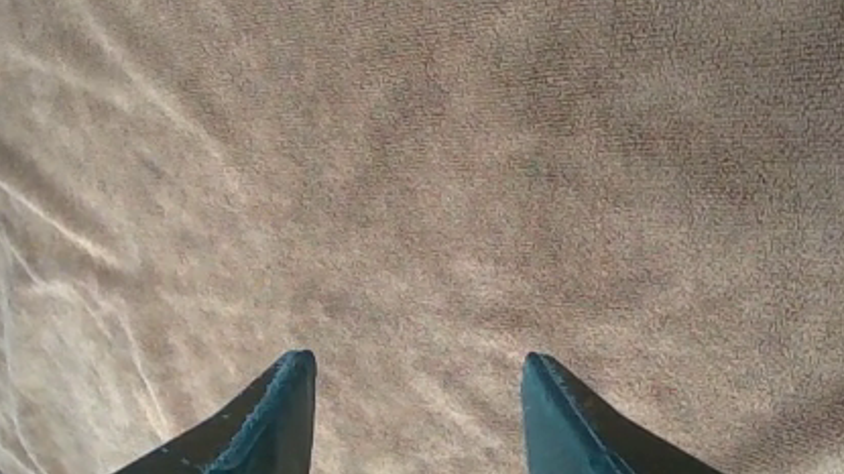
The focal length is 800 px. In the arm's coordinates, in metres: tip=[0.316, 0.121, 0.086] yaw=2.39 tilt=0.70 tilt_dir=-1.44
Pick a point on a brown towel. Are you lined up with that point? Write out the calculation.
Brown towel: pixel (653, 76)
Going straight down, the gripper lands at: (576, 235)
Gap right in the image ~ 0.016 m
Gap up in the image ~ 0.043 m
Image right, in the arm's axes = (cos(yaw), sin(yaw)) = (cos(2.39), sin(2.39)) = (-0.731, 0.683)
Image up, in the arm's axes = (-sin(yaw), cos(yaw)) = (-0.683, -0.731)
Move = gap right * image right + gap up * image up = 0.016 * (-0.731, 0.683) + 0.043 * (-0.683, -0.731) = (-0.041, -0.021) m
New position = tip + move = (0.316, 0.121) + (-0.041, -0.021) = (0.275, 0.100) m
Length of the move = sqrt((-0.041)**2 + (-0.021)**2) = 0.046 m
Lined up (within 0.02 m)? 0.046 >= 0.02, so no
